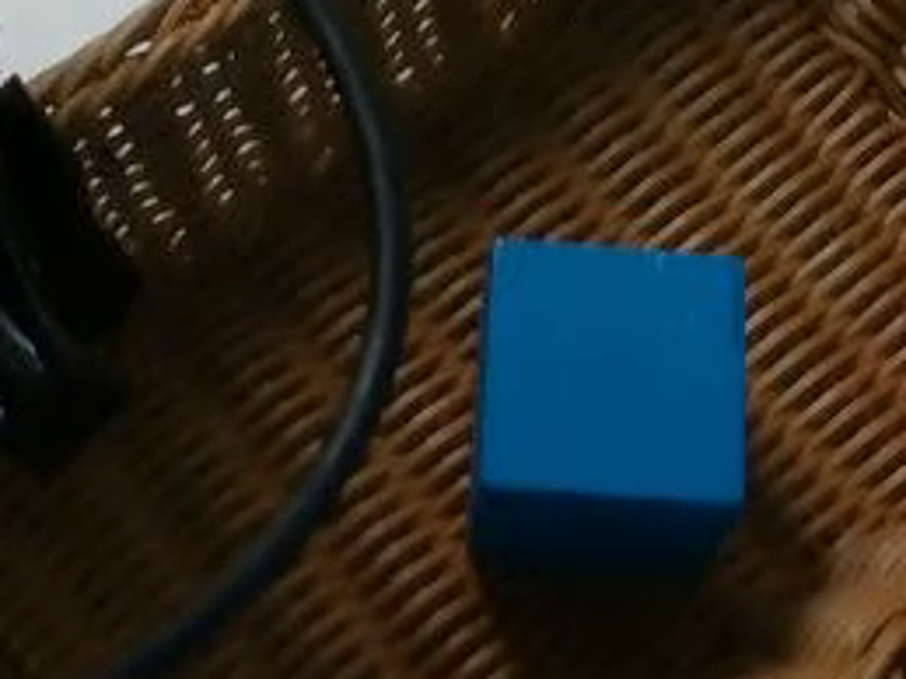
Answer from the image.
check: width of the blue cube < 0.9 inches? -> No
